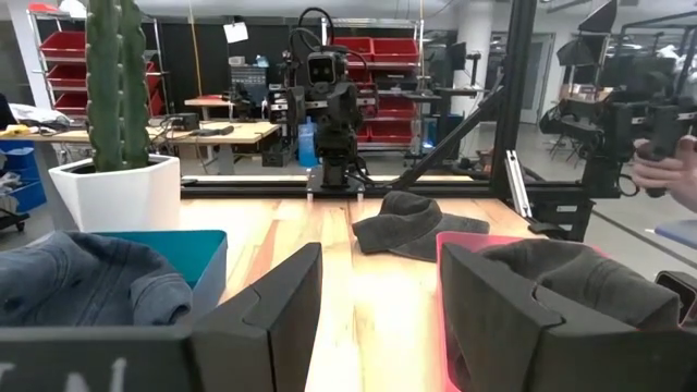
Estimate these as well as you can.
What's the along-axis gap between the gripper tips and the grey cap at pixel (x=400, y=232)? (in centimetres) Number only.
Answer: 40.2
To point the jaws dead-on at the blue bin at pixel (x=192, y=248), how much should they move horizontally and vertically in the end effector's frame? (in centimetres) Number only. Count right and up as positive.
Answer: [-21.3, -15.5]
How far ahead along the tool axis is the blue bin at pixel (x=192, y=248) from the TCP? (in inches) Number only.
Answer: 11.8
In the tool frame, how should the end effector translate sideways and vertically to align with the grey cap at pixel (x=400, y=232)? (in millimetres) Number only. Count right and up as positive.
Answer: [+64, -180]
